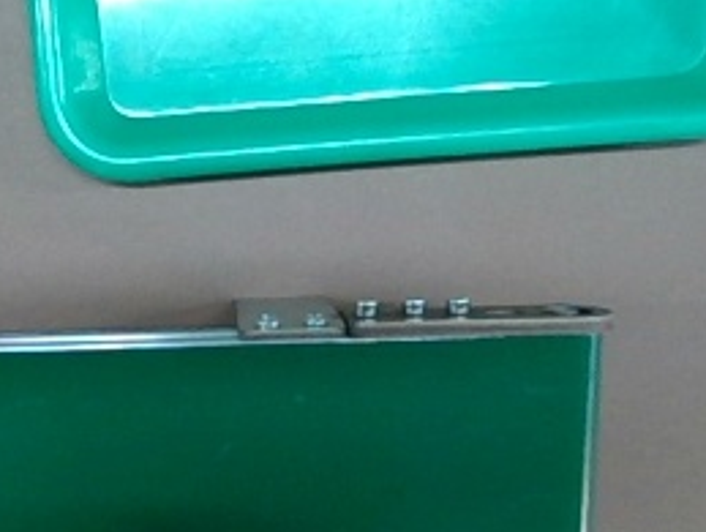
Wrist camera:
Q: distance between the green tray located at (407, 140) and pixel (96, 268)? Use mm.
A straight line from the green tray located at (407, 140) to pixel (96, 268) would be 122mm long.
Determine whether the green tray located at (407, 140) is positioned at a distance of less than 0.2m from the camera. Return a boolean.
false
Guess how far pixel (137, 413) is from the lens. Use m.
Relative to the camera, pixel (137, 413) sits at a depth of 0.323m.
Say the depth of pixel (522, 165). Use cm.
The range from the camera to pixel (522, 165) is 39.4cm.
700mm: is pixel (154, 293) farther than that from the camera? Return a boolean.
false
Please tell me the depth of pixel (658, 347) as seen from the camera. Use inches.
From the lens, pixel (658, 347) is about 16.1in away.
